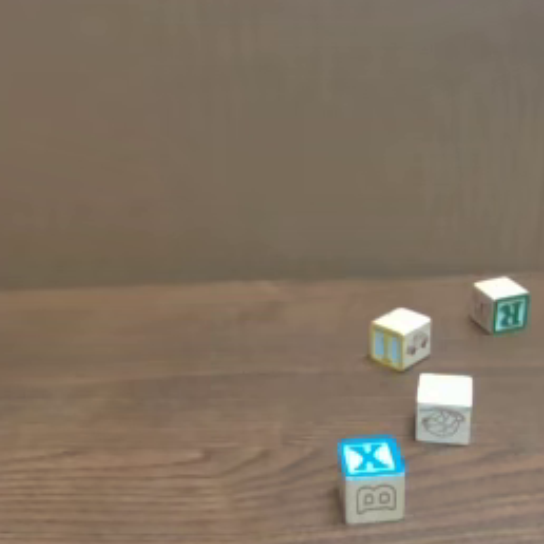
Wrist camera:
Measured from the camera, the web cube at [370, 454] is 14 in away.
